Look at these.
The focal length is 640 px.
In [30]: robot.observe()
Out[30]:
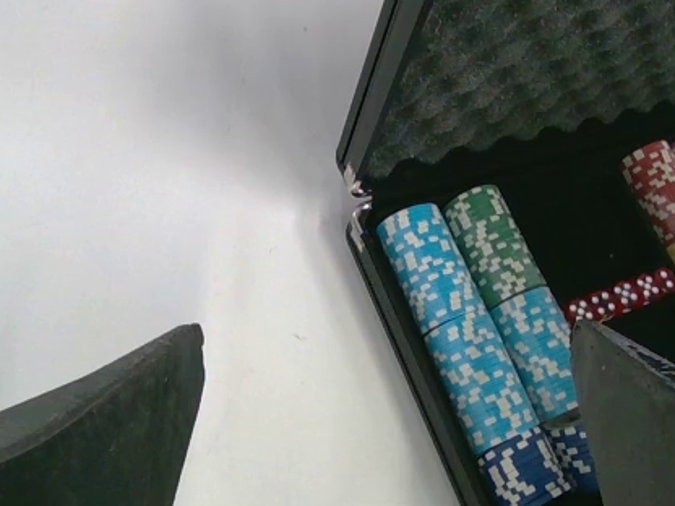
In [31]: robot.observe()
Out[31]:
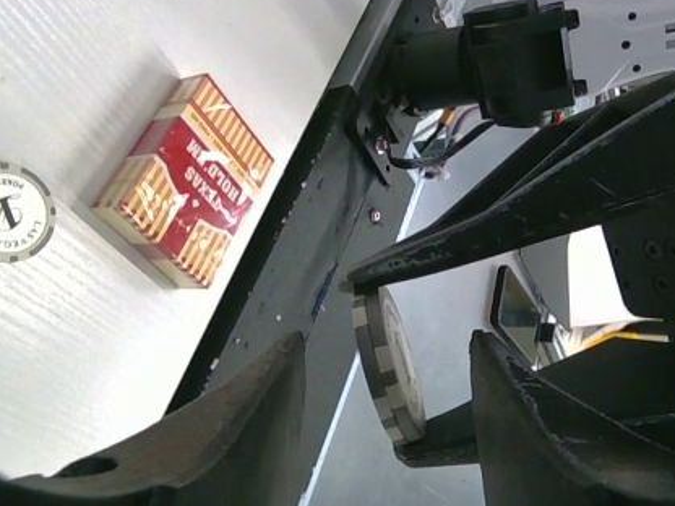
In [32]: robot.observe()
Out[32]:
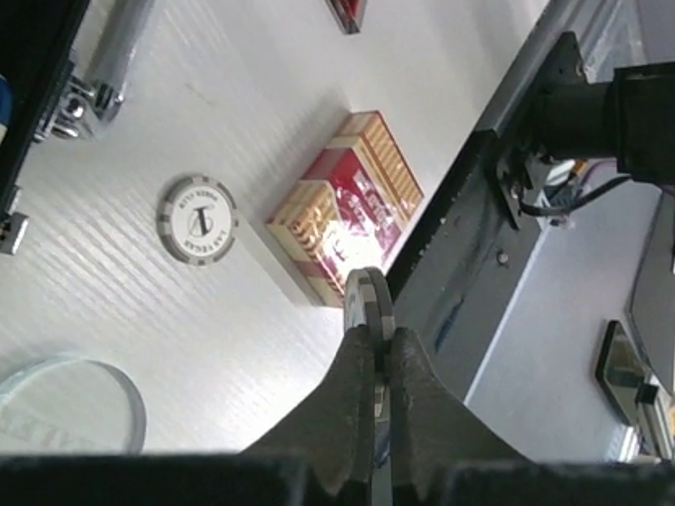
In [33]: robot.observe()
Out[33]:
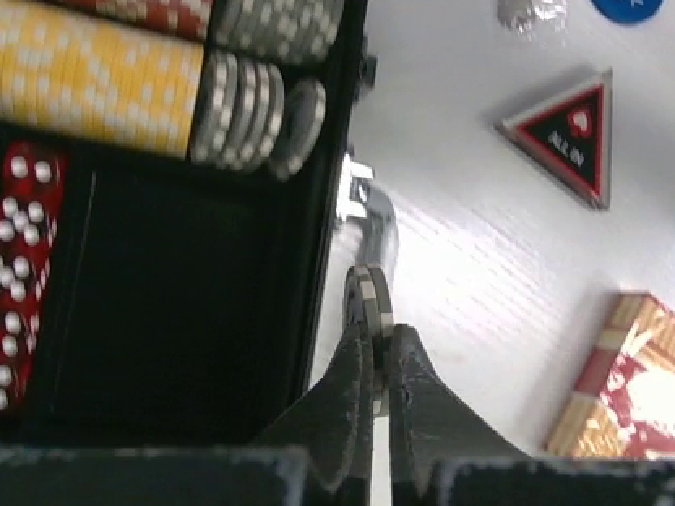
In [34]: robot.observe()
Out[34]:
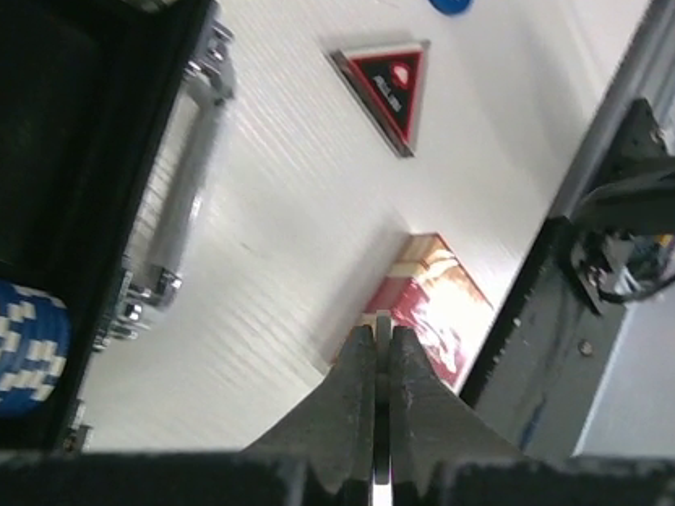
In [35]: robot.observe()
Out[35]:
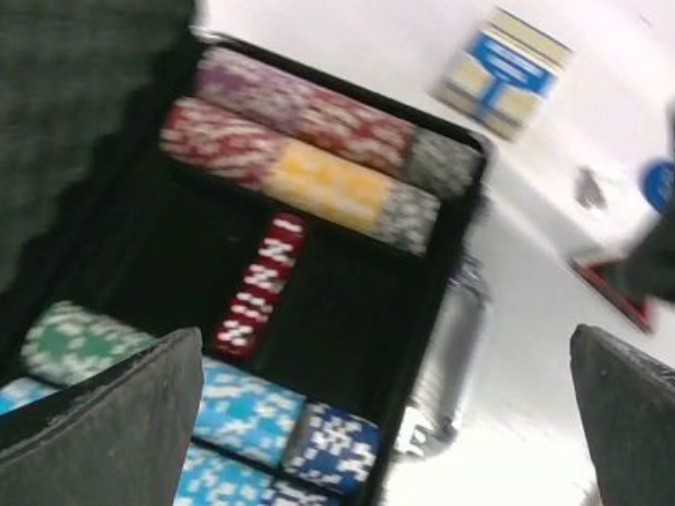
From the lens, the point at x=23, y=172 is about 32 cm away.
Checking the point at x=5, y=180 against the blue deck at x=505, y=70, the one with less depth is the point at x=5, y=180.
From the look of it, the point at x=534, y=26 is 48 cm from the camera.
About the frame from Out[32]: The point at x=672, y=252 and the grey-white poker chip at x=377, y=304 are 89 cm apart.
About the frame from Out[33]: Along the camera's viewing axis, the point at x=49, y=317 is 23 cm out.
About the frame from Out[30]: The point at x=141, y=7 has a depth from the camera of 44 cm.
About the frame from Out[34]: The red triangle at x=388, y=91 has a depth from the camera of 34 cm.
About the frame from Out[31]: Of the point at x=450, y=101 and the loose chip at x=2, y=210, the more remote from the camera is the point at x=450, y=101.
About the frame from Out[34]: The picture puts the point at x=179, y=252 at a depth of 26 cm.
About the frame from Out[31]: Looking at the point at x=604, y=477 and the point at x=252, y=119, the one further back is the point at x=252, y=119.
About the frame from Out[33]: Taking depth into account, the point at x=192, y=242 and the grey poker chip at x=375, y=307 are 12 cm apart.
